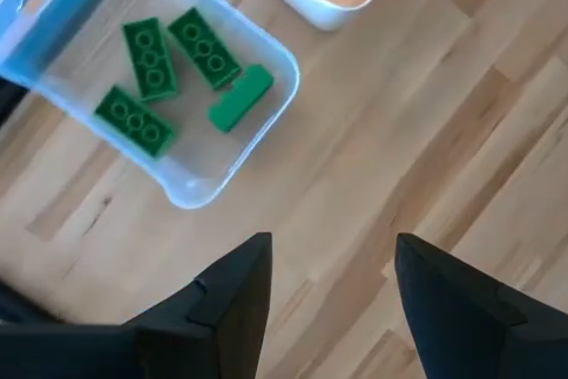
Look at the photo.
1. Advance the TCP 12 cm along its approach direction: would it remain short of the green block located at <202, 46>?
Yep.
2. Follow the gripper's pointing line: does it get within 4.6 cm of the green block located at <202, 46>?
Nope.
